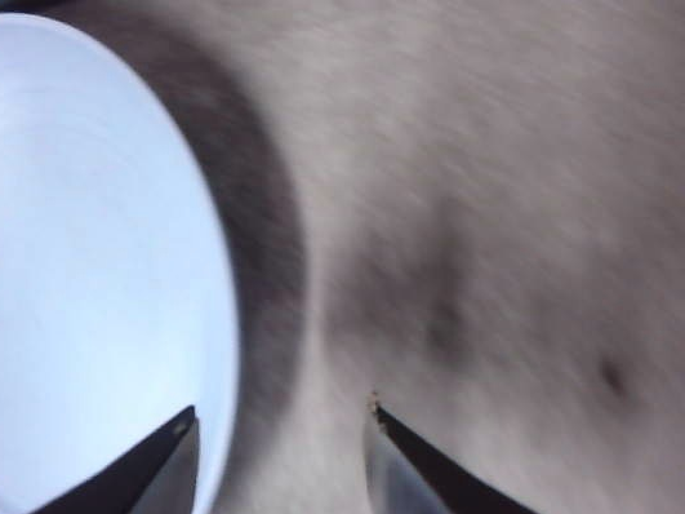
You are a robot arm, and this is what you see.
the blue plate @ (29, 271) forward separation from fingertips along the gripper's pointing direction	101 mm
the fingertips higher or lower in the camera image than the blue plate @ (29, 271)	Lower
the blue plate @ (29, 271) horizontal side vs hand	Left
